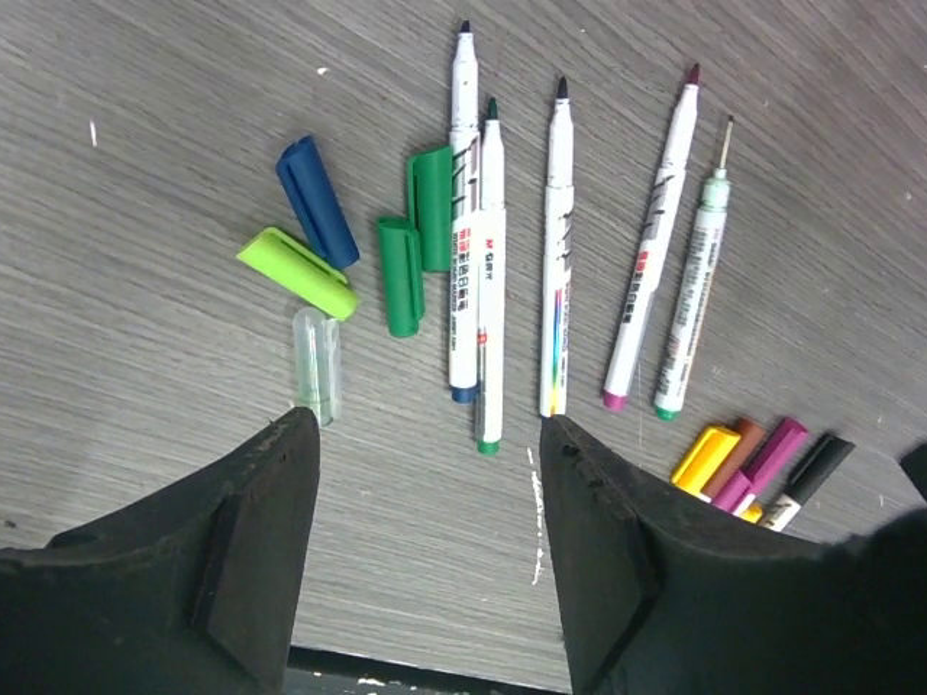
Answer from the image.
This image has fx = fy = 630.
the blue pen cap seen at (x=299, y=167) left or right of hand: left
L/R offset to the dark pen cap seen at (x=832, y=449): 20.5 cm right
the dark pen cap seen at (x=832, y=449) observed depth: 31.8 cm
tool tip to the blue pen cap seen at (x=299, y=167) along axis: 8.3 cm
